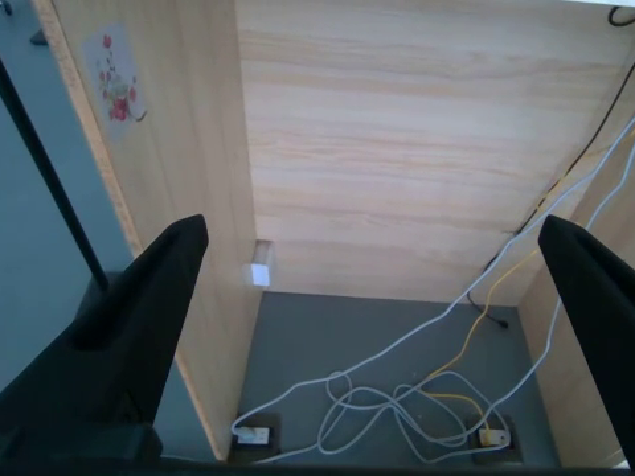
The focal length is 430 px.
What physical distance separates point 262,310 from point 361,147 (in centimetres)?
48.9

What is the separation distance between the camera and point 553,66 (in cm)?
71.2

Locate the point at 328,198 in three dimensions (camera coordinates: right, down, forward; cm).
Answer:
(2.5, -7.8, 92.9)

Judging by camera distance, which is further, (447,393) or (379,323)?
(379,323)

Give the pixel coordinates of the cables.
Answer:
(384, 396)

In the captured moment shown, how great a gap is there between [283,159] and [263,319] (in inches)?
16.51

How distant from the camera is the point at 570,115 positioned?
76.8 cm

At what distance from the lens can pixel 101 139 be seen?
0.344 m

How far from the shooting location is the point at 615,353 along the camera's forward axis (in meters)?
0.092

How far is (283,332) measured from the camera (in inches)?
42.20

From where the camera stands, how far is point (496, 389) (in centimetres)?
99.5

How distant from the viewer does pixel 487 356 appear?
1045mm

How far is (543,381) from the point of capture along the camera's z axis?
0.991 metres

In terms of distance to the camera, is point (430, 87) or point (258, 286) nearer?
point (430, 87)

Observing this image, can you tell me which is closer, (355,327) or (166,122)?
(166,122)

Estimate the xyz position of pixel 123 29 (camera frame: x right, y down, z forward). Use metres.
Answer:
(-0.150, -0.162, 0.366)

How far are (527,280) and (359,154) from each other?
54.8 cm

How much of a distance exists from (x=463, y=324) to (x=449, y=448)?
0.300 m
